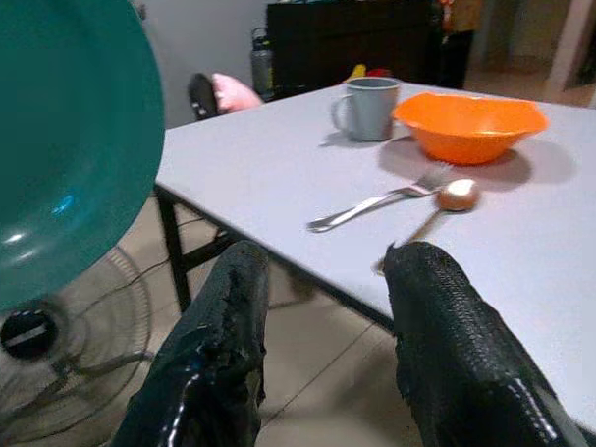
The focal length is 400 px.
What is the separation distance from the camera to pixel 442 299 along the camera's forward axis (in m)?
0.071

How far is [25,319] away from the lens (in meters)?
0.728

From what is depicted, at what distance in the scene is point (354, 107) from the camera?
1.830ft

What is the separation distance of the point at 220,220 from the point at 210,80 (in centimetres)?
79.6

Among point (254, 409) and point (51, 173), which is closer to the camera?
point (254, 409)

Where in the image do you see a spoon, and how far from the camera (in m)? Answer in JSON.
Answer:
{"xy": [441, 205], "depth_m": 0.401}

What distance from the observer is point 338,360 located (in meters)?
1.007

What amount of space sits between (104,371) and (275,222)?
709 millimetres

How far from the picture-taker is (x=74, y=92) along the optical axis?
24.5 centimetres

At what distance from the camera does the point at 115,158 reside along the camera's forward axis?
26.0 cm

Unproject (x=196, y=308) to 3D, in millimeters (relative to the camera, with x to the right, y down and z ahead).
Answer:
(-18, 15, 69)

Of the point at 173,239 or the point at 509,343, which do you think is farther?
the point at 173,239

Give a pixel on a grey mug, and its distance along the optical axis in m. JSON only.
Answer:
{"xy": [369, 108], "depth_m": 0.553}

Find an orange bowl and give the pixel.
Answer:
(468,125)

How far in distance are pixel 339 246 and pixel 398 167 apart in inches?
7.69

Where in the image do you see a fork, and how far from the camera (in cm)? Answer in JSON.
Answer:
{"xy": [409, 191], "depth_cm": 43.1}

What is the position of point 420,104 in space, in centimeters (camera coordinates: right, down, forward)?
(17.9, -17.3, 57.7)

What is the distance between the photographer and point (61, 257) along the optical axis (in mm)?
249

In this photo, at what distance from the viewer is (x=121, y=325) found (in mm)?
859

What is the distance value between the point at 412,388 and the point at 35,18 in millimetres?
267

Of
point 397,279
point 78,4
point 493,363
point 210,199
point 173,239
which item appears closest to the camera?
point 493,363
